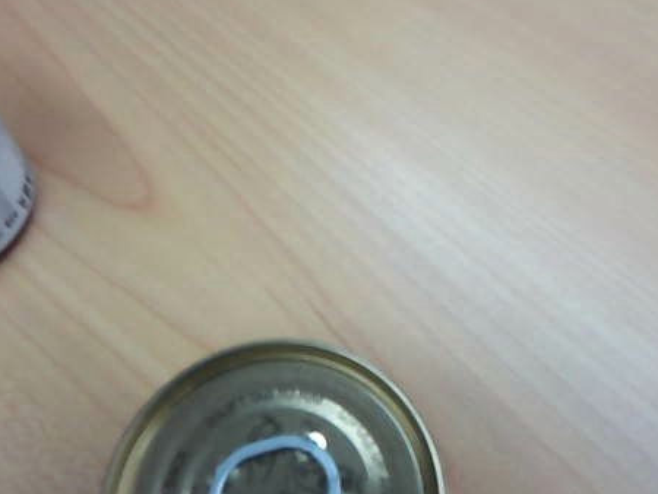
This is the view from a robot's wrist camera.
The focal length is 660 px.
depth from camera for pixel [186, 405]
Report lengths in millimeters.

119 mm.

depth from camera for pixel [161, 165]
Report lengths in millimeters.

199 mm.

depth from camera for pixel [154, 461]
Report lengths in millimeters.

114 mm.

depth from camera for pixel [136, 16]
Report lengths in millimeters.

233 mm.

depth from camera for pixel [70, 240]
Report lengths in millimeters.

186 mm.

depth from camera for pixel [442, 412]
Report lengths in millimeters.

158 mm.

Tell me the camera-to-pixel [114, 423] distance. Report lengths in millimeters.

158 mm.

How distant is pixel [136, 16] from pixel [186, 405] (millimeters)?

160 mm.

